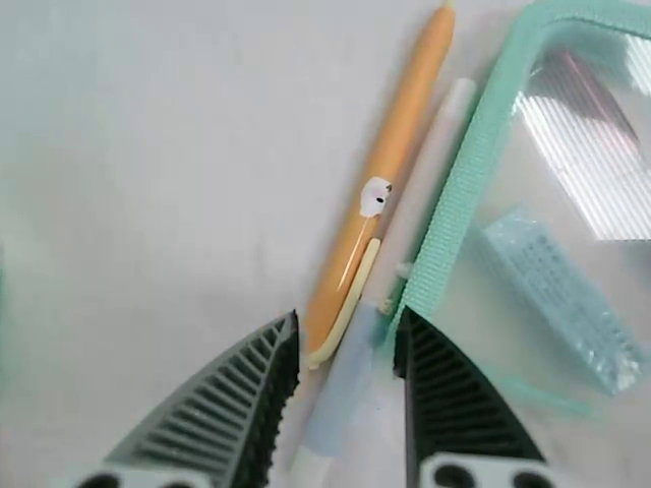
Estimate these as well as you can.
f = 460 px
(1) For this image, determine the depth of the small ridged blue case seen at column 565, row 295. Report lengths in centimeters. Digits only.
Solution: 15.2
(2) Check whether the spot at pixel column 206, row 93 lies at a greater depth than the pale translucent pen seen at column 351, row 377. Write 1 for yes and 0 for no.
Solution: 1
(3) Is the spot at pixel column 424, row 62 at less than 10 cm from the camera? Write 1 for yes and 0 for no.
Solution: 0
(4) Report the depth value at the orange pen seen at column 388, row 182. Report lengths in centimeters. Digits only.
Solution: 16.0
